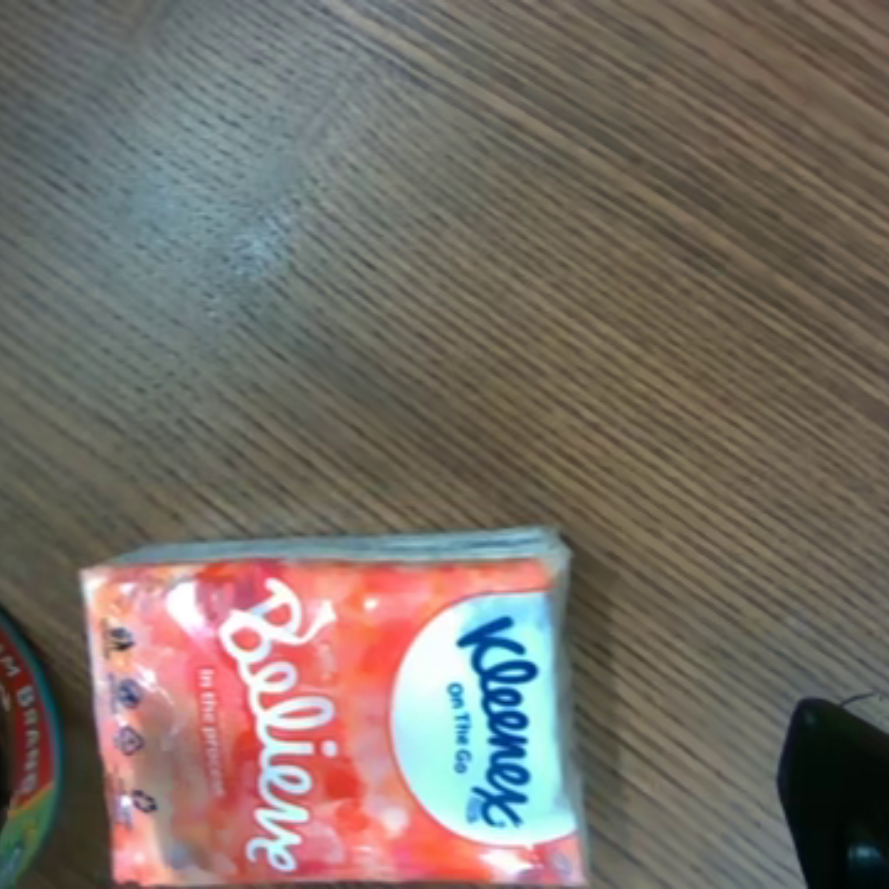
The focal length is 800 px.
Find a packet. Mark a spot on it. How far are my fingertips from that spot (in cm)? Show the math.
Where the fingertips would meet: at (395, 737), depth ≈ 9.5 cm
Packet: at (332, 675), depth ≈ 11.2 cm
Ahead = object depth − fingertip depth = 11.2 − 9.5 = 1.7 cm
Right of the fingertips ≈ -0.9 cm
Down from the fingertips ≈ -0.2 cm
Straight-line distance = √(ahead² + right² + down²) = √(1.7² + (-0.9)² + (-0.2)²) = 1.9 cm
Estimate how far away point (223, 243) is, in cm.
14.2
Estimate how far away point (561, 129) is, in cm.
13.4
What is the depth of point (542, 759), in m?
0.110
